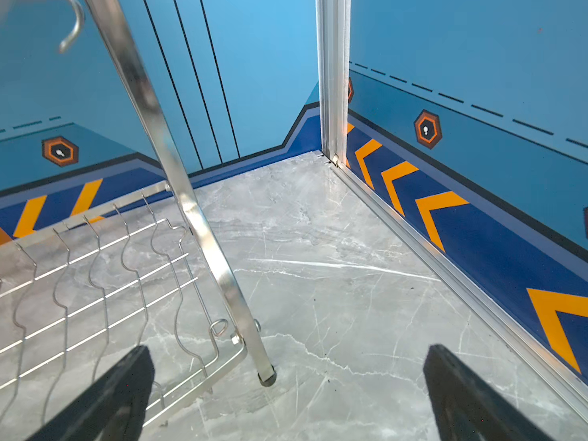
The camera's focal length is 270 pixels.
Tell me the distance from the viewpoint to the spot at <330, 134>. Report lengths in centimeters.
The camera sees the spot at <330, 134> at a depth of 53.4 cm.
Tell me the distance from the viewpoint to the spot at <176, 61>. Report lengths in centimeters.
The camera sees the spot at <176, 61> at a depth of 39.4 cm.
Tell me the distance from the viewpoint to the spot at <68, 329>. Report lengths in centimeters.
The camera sees the spot at <68, 329> at a depth of 31.3 cm.
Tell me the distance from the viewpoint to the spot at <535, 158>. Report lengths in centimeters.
The camera sees the spot at <535, 158> at a depth of 24.5 cm.
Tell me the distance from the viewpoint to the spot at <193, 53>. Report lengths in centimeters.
The camera sees the spot at <193, 53> at a depth of 39.6 cm.
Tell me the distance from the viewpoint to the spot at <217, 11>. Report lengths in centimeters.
The camera sees the spot at <217, 11> at a depth of 37.8 cm.
